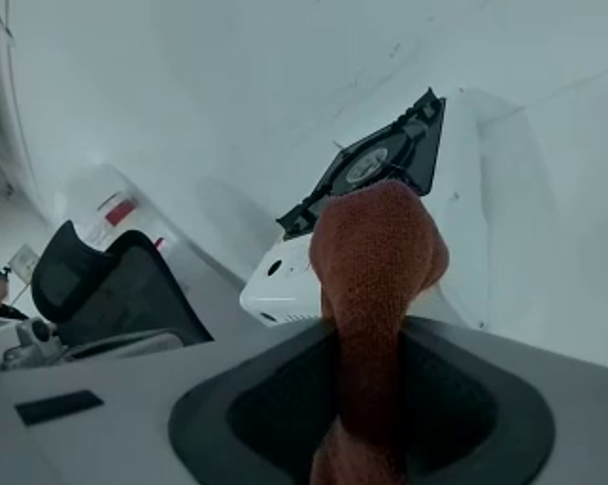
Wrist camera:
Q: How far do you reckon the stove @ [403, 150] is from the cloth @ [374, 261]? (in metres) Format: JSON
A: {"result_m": 0.250}
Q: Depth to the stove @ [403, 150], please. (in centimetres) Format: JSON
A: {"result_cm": 30.4}
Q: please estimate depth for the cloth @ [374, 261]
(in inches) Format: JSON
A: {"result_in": 3.9}
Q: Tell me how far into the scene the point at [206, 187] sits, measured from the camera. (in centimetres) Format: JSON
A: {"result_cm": 88.2}
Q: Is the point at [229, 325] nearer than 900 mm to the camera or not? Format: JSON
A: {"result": false}
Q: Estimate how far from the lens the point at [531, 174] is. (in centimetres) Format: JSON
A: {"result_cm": 25.0}
